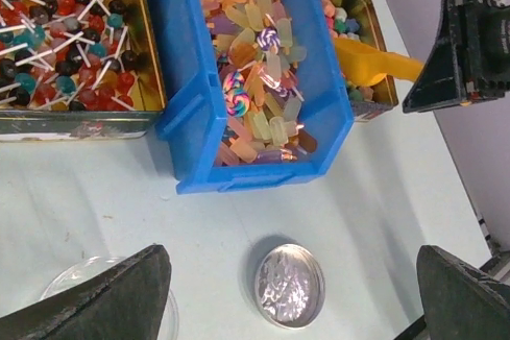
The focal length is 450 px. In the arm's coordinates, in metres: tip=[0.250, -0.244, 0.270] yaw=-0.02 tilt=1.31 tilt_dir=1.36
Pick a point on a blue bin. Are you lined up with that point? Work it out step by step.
Blue bin: pixel (190, 126)
Where the gripper would land if lowered straight down: (90, 323)
Offset right in the picture ≈ 0.042 m
Offset up in the picture ≈ 0.160 m
Picture right, in the arm's axes = (cos(yaw), sin(yaw)) = (cos(-0.02), sin(-0.02)) = (1.000, -0.020)
Picture up, in the arm's axes = (-sin(yaw), cos(yaw)) = (0.020, 1.000)
Move = offset right * picture right + offset up * picture up = 0.042 * (1.000, -0.020) + 0.160 * (0.020, 1.000) = (0.045, 0.159) m
New position = tip + move = (0.250, -0.244) + (0.045, 0.159) = (0.295, -0.085) m
Distance to move = sqrt(0.045^2 + 0.159^2) = 0.165 m
Lined up (within 0.02 m)? 0.165 >= 0.02, so no
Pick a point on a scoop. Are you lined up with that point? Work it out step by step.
Scoop: pixel (368, 64)
Where the gripper would land if lowered straight down: (90, 323)
Offset right in the picture ≈ 0.237 m
Offset up in the picture ≈ 0.300 m
Picture right, in the arm's axes = (cos(yaw), sin(yaw)) = (cos(-0.02), sin(-0.02)) = (1.000, -0.020)
Picture up, in the arm's axes = (-sin(yaw), cos(yaw)) = (0.020, 1.000)
Move = offset right * picture right + offset up * picture up = 0.237 * (1.000, -0.020) + 0.300 * (0.020, 1.000) = (0.243, 0.295) m
New position = tip + move = (0.250, -0.244) + (0.243, 0.295) = (0.493, 0.051) m
Distance to move = sqrt(0.243^2 + 0.295^2) = 0.382 m
Lined up (within 0.02 m)? 0.382 >= 0.02, so no
